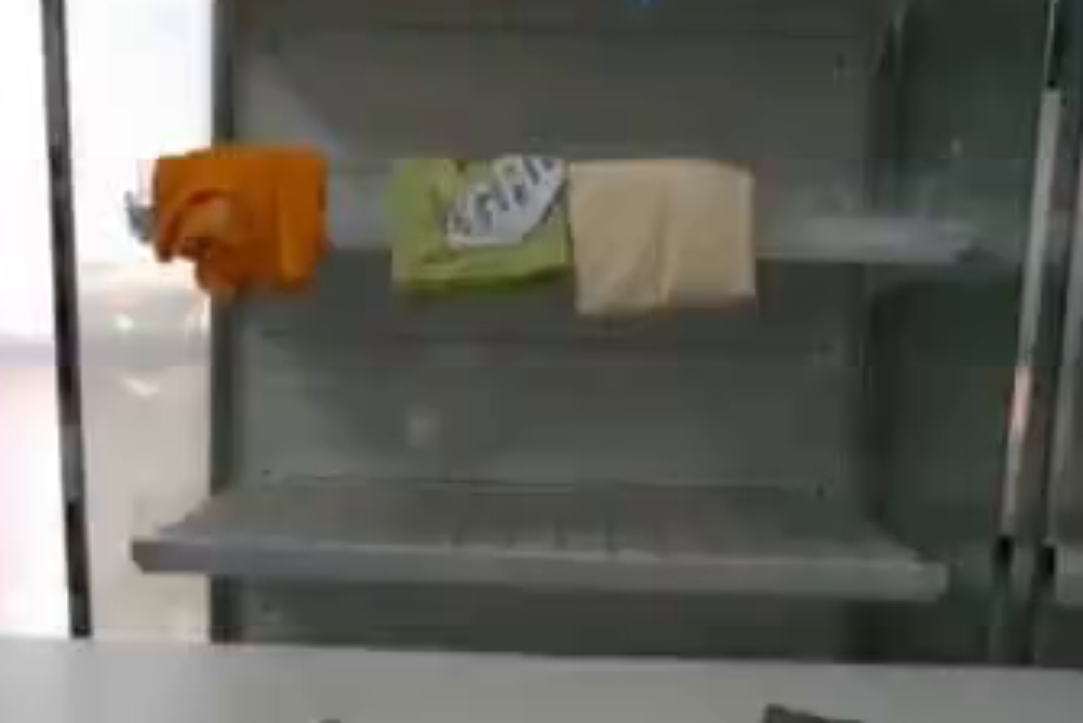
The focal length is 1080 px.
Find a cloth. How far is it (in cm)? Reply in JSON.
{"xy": [663, 212], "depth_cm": 112.6}
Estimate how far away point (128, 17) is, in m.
1.677
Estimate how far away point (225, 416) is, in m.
1.553
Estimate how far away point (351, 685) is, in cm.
59.0
